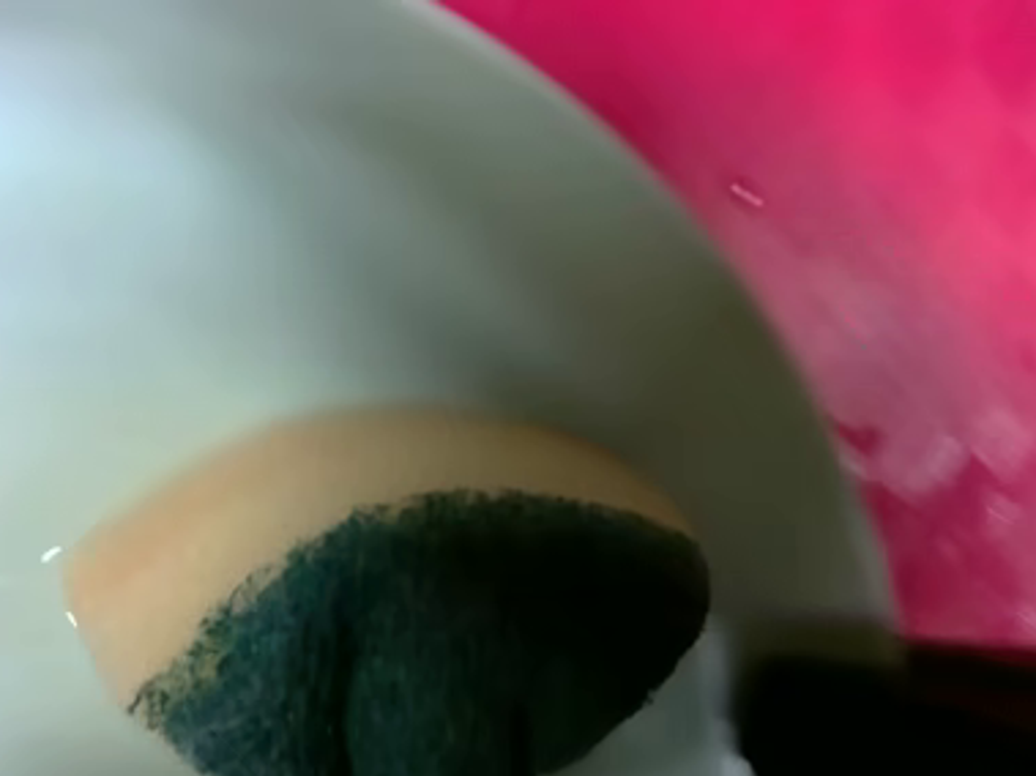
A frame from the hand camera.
[request] Would a ruler show the sponge near (425, 575) as wider than 31 millimeters? True or false?
[reply] True.
[request] What depth does the camera see the sponge near (425, 575) at? No need to be exact.
[reply] 76 millimeters.
